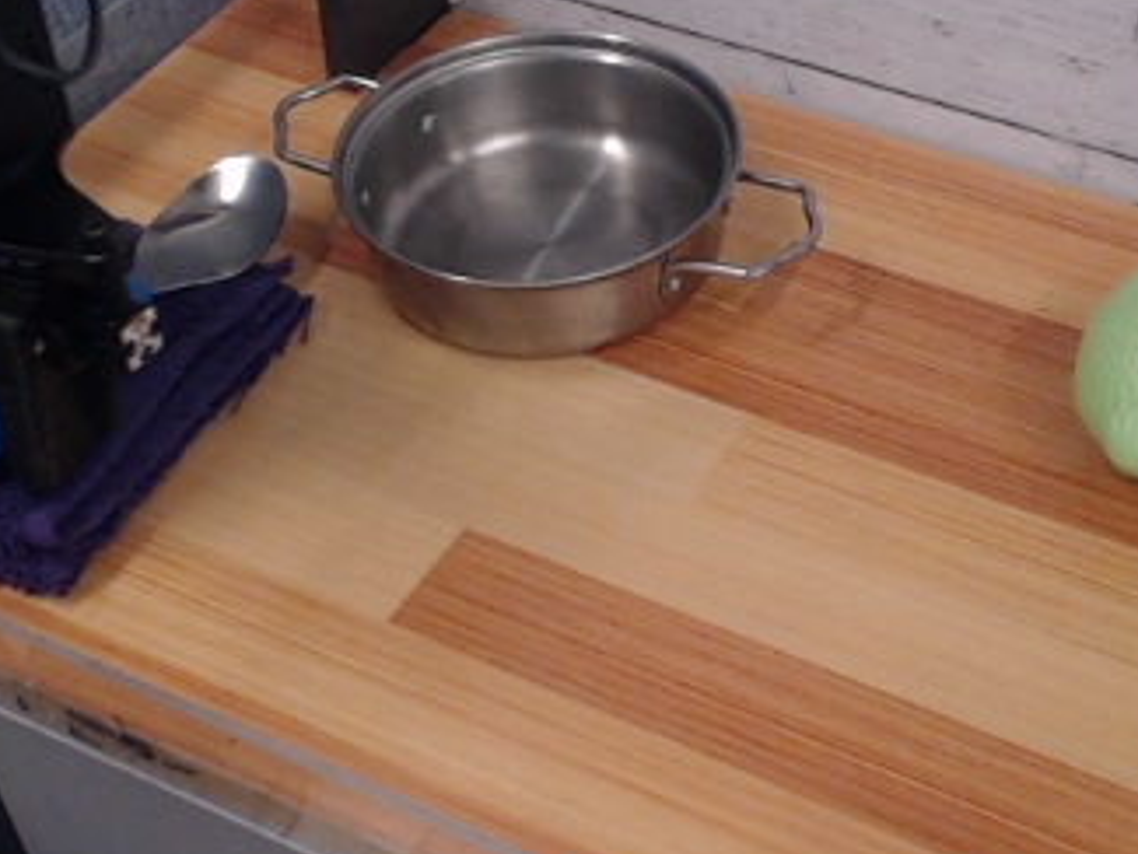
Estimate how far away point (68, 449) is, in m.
0.46
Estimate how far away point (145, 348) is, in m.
0.43
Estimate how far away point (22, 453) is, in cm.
44.6
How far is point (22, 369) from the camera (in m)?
0.43
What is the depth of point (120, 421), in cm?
46.4
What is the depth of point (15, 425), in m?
0.44
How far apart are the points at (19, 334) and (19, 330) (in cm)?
0.1
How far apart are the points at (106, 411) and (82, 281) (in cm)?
4.1
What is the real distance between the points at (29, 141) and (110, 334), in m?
0.05
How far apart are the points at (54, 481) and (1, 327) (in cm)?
4.2
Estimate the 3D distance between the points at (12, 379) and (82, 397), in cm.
2.6
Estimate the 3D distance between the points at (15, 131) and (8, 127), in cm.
0.2
